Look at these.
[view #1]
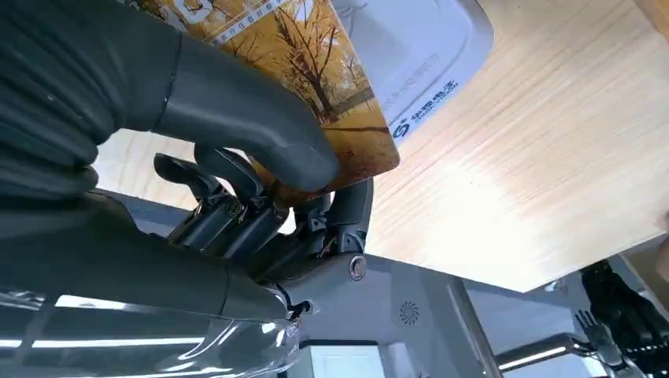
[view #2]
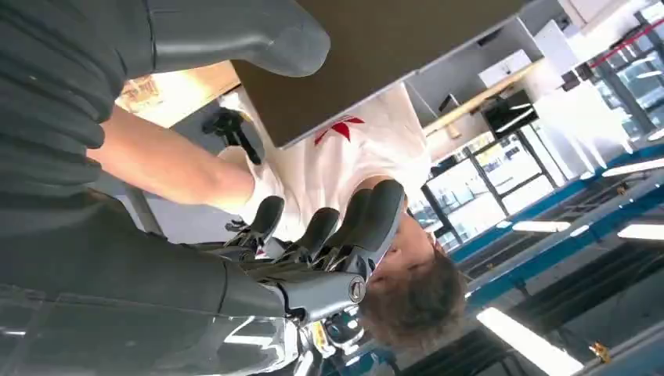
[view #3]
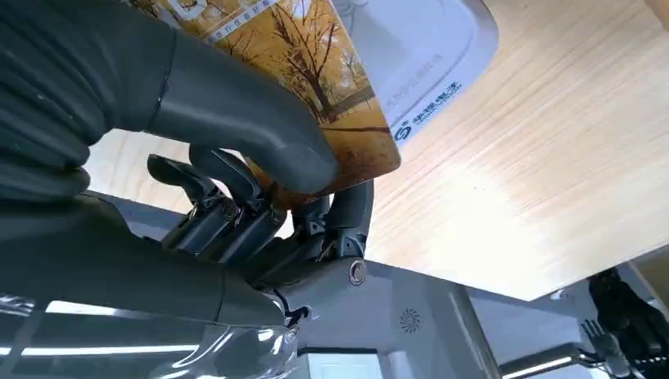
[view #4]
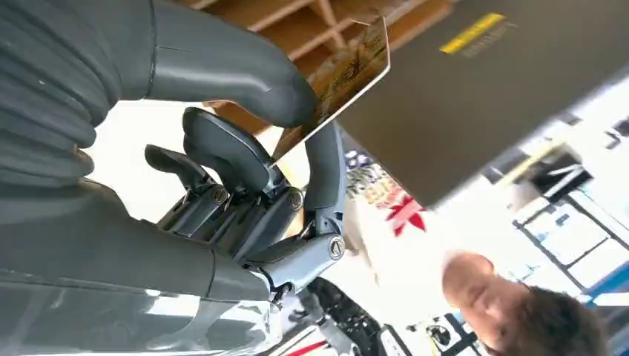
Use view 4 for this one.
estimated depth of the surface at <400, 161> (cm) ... 29
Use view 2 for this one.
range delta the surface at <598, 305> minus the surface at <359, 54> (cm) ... 280
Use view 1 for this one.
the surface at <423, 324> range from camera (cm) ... 137
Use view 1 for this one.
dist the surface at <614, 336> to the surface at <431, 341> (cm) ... 93
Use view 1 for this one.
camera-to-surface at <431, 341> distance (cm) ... 134
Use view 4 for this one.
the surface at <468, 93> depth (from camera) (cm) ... 31
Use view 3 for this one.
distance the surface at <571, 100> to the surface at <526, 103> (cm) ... 3
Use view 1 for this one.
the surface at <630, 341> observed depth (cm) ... 155
